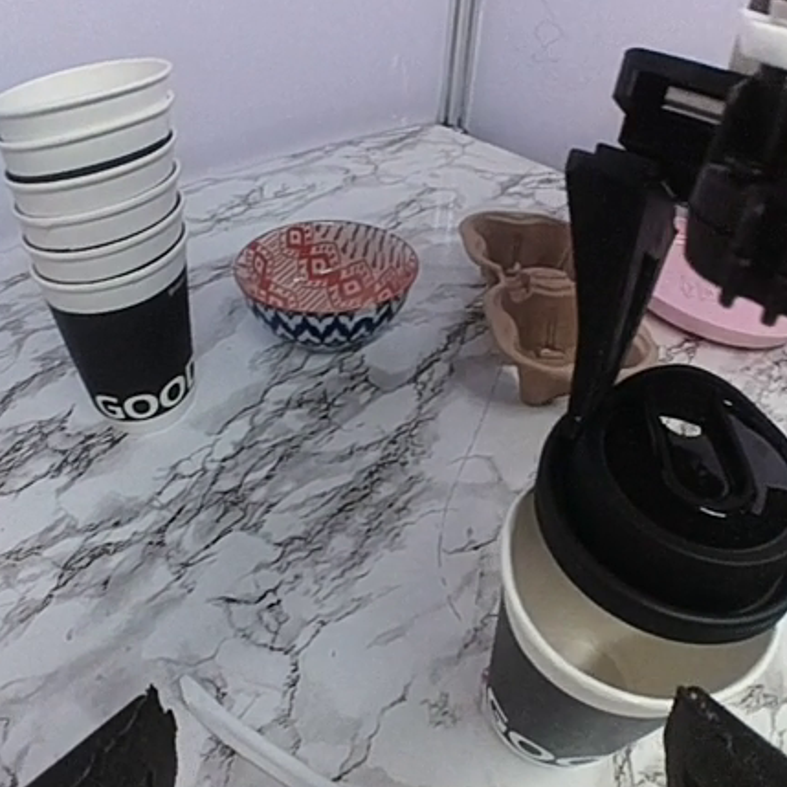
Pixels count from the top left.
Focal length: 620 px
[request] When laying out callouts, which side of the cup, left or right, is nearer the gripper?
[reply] Right
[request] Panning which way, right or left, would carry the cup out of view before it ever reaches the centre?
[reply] Right
